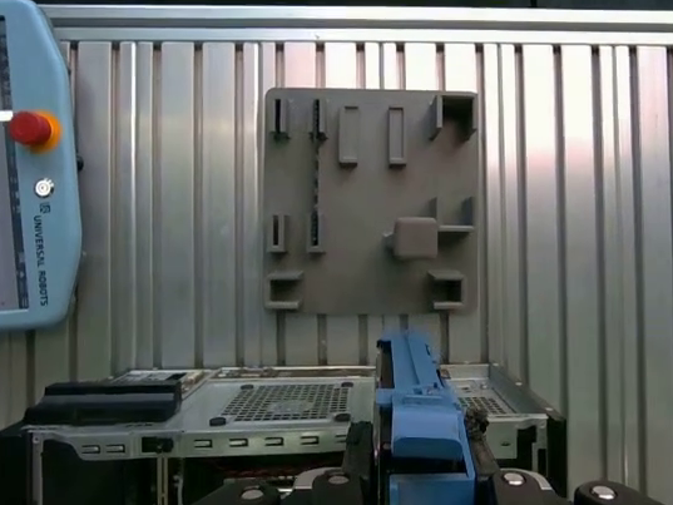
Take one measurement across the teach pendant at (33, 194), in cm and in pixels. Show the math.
Physical size ~ 28.7 cm
Edge pixels: (33, 3), (33, 327)
Size in the image = 327 - 3 = 324 px
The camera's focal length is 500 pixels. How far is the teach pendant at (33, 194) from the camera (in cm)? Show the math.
Distance from the camera = focal length * physical size / size in the image = 500 * 28.7 / 324 = 44.3 cm
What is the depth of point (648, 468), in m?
0.494
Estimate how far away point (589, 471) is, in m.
0.491
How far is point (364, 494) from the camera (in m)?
0.104
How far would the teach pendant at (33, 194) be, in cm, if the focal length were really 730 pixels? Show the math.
Distance from the camera = focal length * physical size / size in the image = 730 * 28.7 / 324 = 64.7 cm
